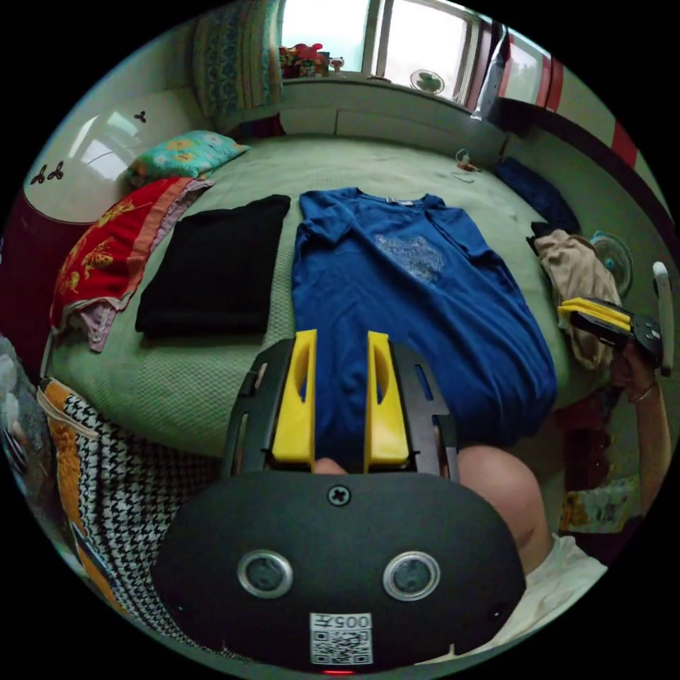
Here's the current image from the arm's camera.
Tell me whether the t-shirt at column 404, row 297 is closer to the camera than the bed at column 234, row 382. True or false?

false

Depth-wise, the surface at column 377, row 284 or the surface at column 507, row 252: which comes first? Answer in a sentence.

Of the two, the surface at column 377, row 284 and the surface at column 507, row 252, the one nearest the camera is the surface at column 377, row 284.

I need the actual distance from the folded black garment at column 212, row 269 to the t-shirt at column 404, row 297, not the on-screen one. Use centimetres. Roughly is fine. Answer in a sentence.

Going straight from the folded black garment at column 212, row 269 to the t-shirt at column 404, row 297 covers 39 cm.

